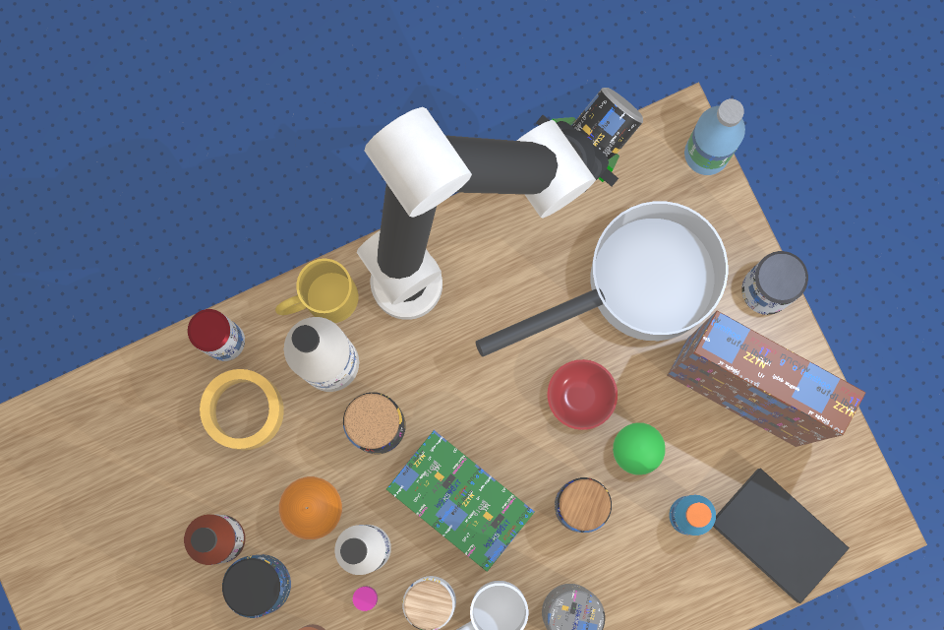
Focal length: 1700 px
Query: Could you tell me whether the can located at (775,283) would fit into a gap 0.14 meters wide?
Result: yes
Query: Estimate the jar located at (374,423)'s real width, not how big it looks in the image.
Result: 0.08 meters
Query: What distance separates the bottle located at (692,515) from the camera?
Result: 2.08 meters
